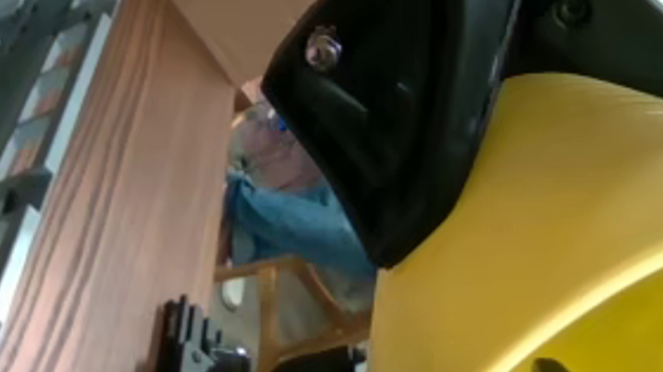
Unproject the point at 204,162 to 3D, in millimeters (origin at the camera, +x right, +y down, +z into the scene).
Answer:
(-128, -26, 802)

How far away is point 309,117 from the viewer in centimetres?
13.9

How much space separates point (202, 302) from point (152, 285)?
6.9 centimetres

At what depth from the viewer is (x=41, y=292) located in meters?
0.518

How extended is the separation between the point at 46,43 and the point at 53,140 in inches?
4.36

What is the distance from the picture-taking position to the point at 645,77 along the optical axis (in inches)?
6.14

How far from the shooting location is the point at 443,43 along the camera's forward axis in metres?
0.113

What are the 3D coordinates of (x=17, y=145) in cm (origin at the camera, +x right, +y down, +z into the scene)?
(-16.9, -2.3, 43.1)

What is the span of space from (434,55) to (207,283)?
2.043ft

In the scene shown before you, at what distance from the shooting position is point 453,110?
0.106 m

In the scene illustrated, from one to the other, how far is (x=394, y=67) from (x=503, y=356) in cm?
6.8

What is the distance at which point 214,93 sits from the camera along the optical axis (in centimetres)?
89.5

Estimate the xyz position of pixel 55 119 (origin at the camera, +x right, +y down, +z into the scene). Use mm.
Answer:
(-151, -37, 436)

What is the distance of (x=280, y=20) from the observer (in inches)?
34.98

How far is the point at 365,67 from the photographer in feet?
0.444

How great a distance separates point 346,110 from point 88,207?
1.637ft

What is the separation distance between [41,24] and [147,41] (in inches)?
10.45

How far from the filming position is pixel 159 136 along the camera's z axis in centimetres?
74.0
